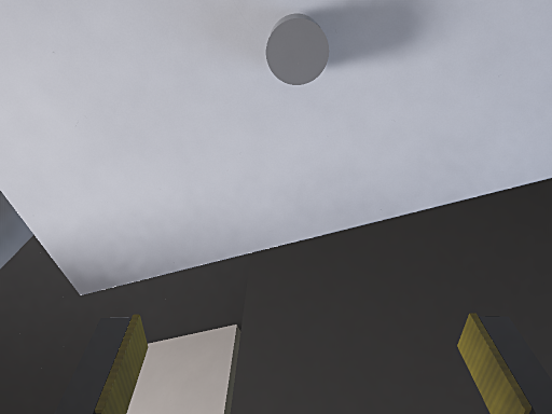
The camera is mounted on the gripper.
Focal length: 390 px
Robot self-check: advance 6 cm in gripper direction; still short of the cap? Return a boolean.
True
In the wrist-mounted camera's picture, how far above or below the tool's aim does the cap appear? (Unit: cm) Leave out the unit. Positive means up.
+6.4
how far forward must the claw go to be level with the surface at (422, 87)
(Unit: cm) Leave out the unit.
14.7
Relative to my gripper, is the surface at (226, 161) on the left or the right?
left
